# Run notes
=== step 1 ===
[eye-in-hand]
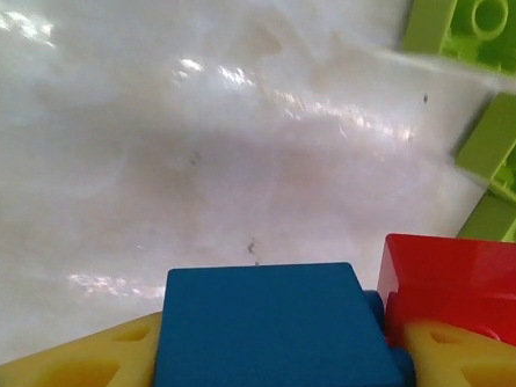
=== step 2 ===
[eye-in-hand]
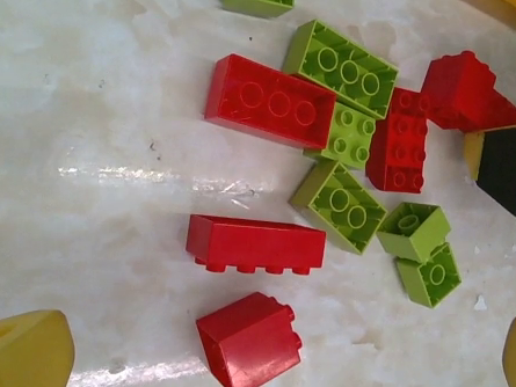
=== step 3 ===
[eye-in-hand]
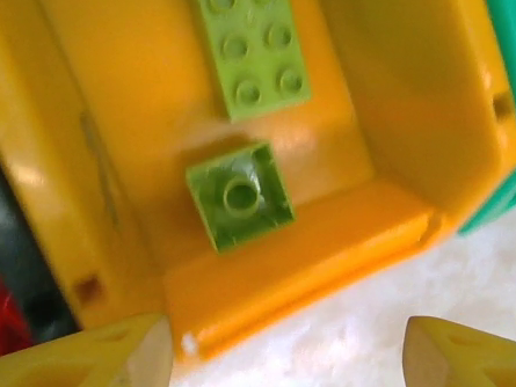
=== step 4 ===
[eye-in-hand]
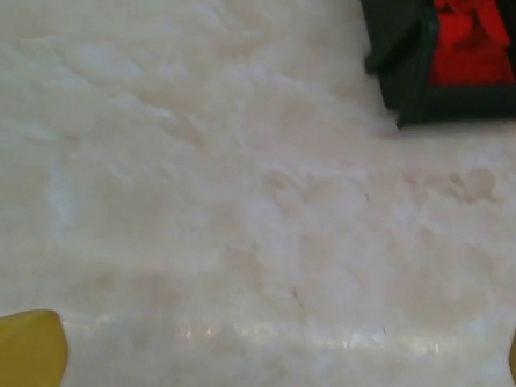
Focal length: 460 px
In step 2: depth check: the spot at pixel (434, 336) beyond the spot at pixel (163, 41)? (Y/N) Y
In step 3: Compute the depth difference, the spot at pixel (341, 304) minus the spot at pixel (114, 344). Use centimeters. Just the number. 13.0
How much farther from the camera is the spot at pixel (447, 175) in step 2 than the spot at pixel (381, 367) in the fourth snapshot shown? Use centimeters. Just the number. 5.1
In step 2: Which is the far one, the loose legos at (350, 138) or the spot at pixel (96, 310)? loose legos at (350, 138)
